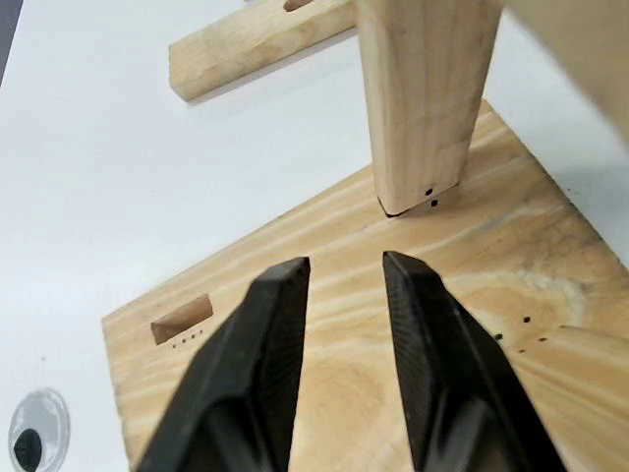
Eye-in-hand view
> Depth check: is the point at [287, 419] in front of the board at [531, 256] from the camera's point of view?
Yes.
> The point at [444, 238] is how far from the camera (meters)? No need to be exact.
Looks like 0.13 m.
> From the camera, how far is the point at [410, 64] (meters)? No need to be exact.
Roughly 0.08 m from the viewpoint.
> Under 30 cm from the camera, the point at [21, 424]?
Yes.
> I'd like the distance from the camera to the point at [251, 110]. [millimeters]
About 207 mm.
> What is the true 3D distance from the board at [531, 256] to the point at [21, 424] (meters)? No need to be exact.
Looks like 0.31 m.
